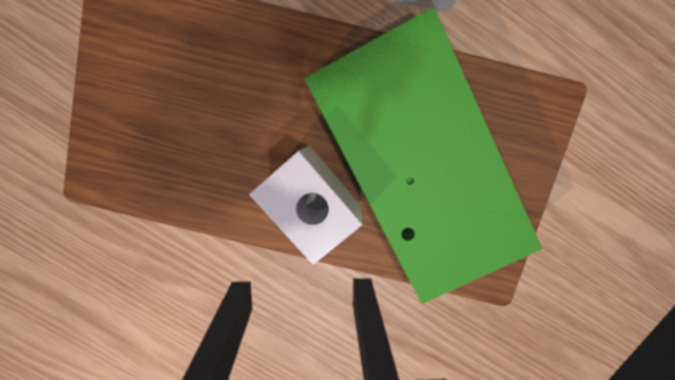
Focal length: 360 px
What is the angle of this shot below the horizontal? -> 80 degrees
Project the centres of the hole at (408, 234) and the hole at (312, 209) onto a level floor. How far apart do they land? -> 76 mm
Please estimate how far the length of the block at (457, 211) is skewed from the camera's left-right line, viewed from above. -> 62 degrees
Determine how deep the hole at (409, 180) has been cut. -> 4 mm
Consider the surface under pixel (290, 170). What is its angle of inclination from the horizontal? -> 0 degrees
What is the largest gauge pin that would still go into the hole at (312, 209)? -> 23 mm
